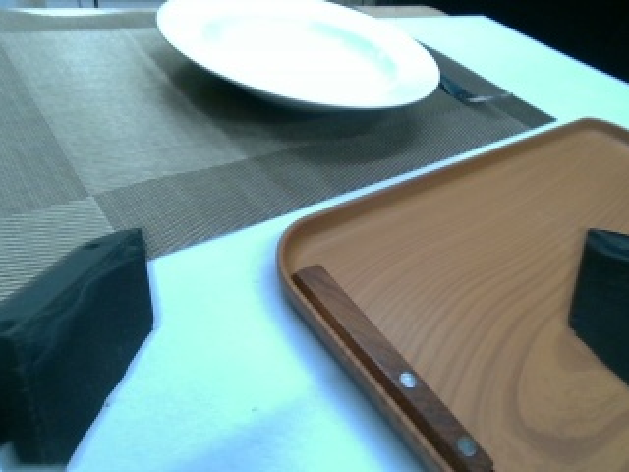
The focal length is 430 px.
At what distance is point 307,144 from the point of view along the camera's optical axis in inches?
11.13

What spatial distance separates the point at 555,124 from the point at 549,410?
1.026 feet

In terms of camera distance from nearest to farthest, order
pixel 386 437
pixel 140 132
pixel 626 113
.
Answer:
1. pixel 386 437
2. pixel 140 132
3. pixel 626 113

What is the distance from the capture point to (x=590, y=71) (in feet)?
1.784

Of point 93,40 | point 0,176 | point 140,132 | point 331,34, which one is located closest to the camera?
point 0,176

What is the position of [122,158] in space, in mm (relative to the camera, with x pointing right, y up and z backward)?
(-105, 43, -233)

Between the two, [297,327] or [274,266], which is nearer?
[297,327]

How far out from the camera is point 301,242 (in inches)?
8.03

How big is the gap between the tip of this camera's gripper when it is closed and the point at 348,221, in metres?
0.112

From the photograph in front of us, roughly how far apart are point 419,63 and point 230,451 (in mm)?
311

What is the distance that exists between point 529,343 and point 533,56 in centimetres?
49.3

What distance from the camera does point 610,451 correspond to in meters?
0.160

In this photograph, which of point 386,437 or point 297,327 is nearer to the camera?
point 386,437

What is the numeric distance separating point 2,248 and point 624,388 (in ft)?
0.885

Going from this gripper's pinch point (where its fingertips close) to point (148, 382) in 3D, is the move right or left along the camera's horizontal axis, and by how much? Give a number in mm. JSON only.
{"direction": "left", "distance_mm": 68}

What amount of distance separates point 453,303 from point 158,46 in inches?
11.99

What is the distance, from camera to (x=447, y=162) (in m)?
0.303

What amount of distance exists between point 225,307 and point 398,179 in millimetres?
148

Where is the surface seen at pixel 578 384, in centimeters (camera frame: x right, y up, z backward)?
(11.2, -6.3, -18.0)

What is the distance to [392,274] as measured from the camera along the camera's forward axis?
205 mm

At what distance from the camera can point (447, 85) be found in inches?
16.08

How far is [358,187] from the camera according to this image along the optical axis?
0.259 meters

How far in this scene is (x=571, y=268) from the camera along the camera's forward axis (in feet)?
0.776

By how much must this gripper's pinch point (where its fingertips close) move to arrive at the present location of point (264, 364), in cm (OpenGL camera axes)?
(-2.9, -4.7, -4.9)

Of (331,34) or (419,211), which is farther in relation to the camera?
(331,34)

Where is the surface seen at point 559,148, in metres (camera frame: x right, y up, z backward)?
(0.201, 0.072, -0.349)

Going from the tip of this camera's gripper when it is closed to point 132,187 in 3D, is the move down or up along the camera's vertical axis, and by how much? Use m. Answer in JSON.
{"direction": "up", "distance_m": 0.027}
